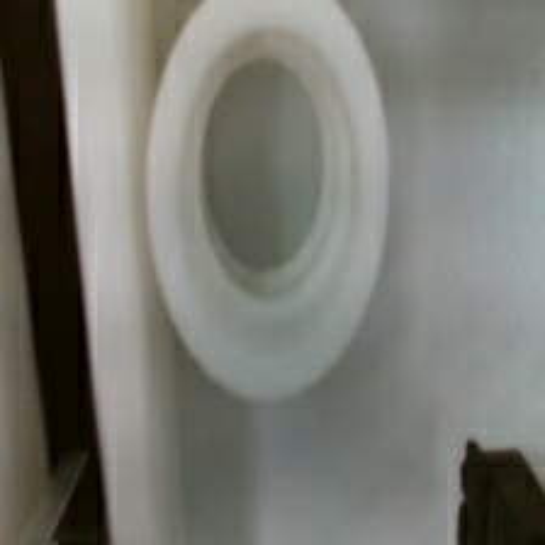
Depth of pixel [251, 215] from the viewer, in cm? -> 8.0 centimeters
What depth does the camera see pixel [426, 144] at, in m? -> 0.081 meters
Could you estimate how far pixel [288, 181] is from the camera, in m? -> 0.079 meters
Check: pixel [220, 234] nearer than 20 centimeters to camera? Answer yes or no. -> yes
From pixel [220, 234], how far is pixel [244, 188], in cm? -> 0.7 centimeters
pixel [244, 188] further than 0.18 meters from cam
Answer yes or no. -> no
